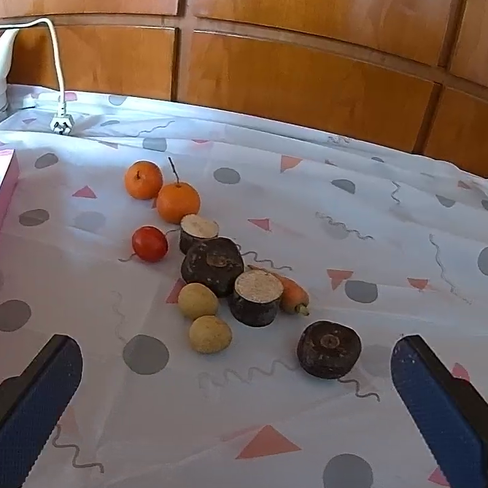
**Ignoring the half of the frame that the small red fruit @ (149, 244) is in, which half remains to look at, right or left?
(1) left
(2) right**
2

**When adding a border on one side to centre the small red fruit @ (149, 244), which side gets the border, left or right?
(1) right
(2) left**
2

